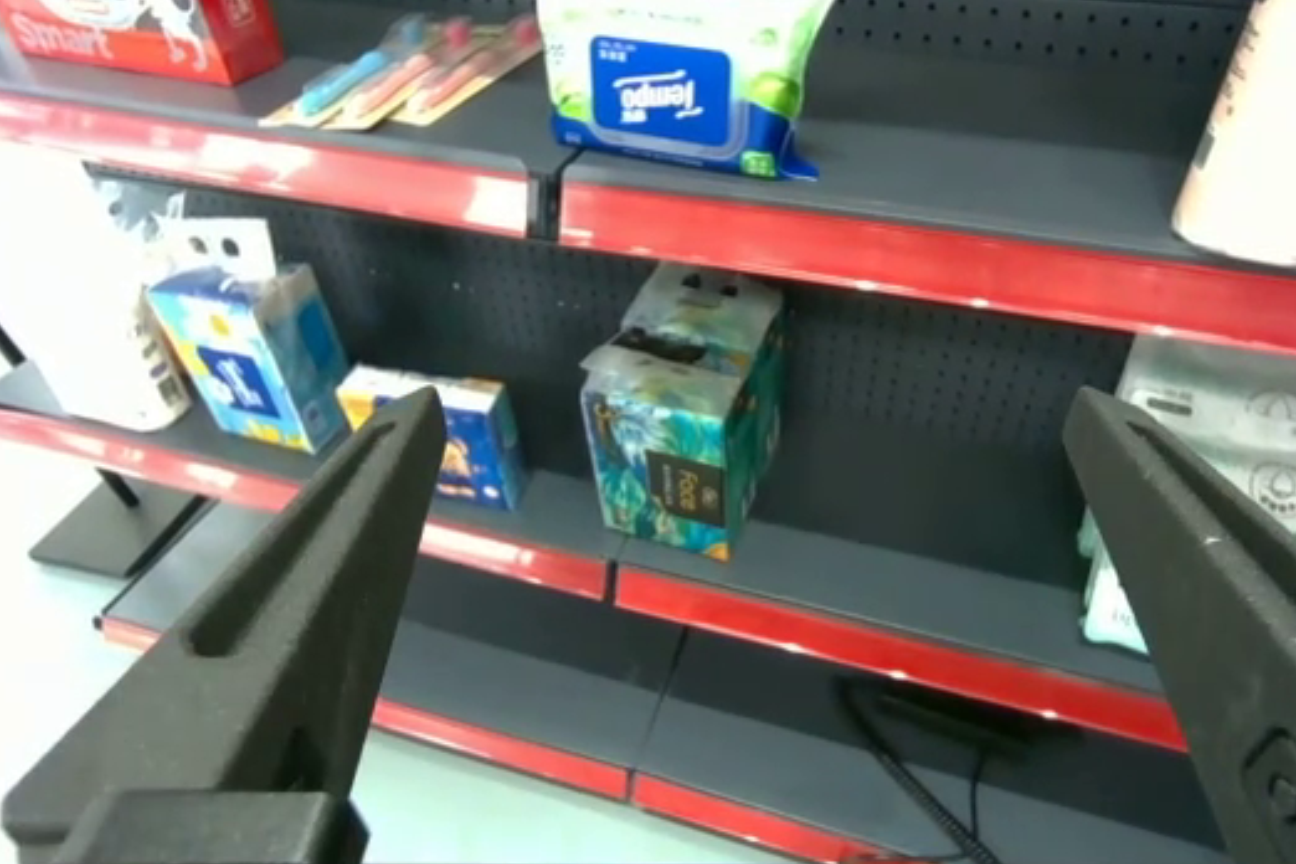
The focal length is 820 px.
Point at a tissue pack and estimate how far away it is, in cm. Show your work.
Position in the image: (249, 331)
Edge pixels: (223, 271), (312, 450)
Apparent span = √((312 - 223)² + (450 - 271)²) = 200 px
Actual span ≈ 18.8 cm
Depth = focal length × actual span / apparent span = 820 × 18.8 / 200 = 77.1 cm
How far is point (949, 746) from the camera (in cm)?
97.4
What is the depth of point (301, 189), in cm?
55.6
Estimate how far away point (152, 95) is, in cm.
59.2
